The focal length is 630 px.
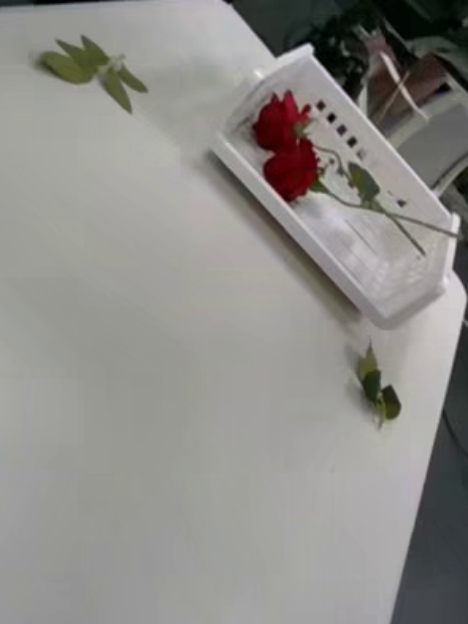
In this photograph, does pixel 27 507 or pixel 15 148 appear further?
pixel 15 148

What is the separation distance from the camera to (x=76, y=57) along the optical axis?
70.8cm

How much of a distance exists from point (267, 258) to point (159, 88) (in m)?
0.27

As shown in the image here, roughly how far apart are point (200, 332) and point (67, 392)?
168mm

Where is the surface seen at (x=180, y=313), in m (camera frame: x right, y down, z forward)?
(-0.052, 0.001, 0.610)

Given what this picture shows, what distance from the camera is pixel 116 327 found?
547 mm

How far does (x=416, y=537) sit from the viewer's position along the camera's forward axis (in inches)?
75.72

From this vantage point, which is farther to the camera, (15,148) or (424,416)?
(424,416)

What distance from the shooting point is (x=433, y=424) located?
81.8cm

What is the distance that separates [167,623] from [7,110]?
46.9 centimetres

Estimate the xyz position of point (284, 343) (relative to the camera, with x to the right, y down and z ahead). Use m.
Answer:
(0.057, 0.035, 0.697)

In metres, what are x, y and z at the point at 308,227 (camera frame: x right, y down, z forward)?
(0.104, -0.118, 0.861)

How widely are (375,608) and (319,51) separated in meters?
1.02

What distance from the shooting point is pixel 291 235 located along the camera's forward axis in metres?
0.83

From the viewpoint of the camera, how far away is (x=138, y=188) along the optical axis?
0.67m

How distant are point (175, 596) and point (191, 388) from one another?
17.6 cm

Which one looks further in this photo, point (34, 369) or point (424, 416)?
point (424, 416)

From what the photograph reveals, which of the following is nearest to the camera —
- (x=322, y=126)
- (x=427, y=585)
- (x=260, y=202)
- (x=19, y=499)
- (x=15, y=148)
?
(x=19, y=499)

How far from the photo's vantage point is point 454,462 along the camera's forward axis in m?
2.29

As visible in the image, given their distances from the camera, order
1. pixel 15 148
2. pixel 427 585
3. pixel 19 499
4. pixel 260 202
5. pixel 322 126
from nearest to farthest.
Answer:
pixel 19 499 → pixel 15 148 → pixel 260 202 → pixel 322 126 → pixel 427 585

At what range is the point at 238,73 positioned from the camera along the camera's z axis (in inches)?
38.90

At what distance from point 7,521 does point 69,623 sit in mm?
74

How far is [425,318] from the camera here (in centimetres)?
97.7
